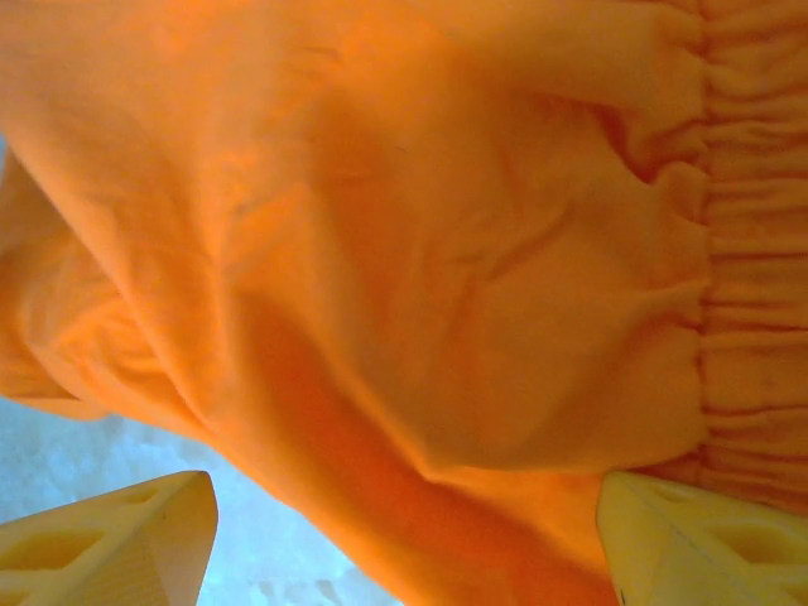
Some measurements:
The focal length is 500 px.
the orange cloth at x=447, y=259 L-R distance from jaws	10 mm to the right
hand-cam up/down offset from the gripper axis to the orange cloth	33 mm up
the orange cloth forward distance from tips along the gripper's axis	39 mm
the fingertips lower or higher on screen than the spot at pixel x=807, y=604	higher
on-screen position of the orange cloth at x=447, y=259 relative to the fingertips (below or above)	above
